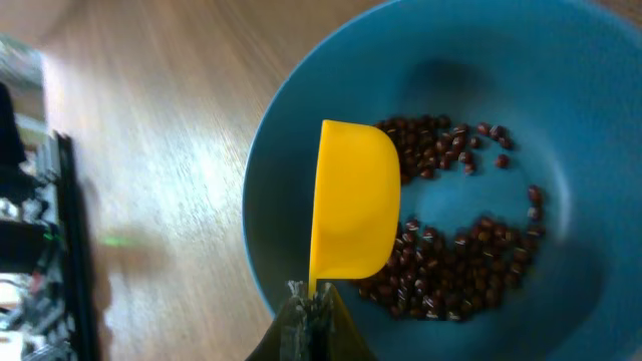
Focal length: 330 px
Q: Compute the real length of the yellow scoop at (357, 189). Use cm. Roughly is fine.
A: 5 cm.
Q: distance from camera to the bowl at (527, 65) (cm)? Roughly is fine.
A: 15 cm.
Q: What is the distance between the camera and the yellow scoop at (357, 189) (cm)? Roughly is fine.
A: 11 cm.
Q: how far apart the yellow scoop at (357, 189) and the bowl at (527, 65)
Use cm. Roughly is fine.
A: 11 cm.
